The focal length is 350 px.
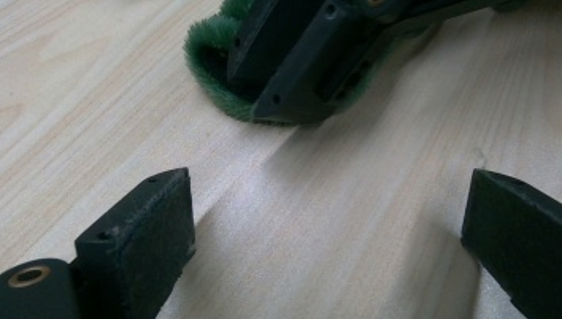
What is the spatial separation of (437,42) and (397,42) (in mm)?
16

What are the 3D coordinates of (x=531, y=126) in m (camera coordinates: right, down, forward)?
(0.090, -0.012, 0.118)

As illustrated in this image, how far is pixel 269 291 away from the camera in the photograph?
0.316 ft

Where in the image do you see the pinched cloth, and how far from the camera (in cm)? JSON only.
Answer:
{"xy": [216, 48], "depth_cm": 12.4}

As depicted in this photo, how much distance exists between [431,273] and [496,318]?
0.065 feet

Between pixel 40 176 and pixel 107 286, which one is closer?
pixel 107 286

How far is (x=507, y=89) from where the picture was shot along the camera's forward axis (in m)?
0.126

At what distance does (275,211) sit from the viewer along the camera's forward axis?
0.353ft

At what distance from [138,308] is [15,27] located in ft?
0.497

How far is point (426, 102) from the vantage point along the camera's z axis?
125mm

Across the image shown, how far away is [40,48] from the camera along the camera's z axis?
0.146 m

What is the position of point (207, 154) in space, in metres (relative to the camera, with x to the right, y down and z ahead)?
(-0.025, -0.002, 0.119)

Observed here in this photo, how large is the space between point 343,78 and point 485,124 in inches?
2.48

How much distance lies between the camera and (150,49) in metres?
0.144

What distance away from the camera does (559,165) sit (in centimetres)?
11.0

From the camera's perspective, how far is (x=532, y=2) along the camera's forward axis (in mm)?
149

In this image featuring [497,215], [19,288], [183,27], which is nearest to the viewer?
[19,288]

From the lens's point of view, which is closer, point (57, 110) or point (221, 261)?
point (221, 261)
